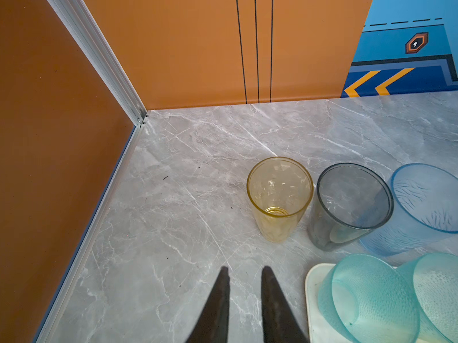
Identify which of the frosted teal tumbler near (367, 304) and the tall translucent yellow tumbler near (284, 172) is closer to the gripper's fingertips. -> the tall translucent yellow tumbler
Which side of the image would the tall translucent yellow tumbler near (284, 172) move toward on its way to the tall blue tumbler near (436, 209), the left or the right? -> right
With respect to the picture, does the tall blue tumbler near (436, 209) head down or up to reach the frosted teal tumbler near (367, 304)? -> down
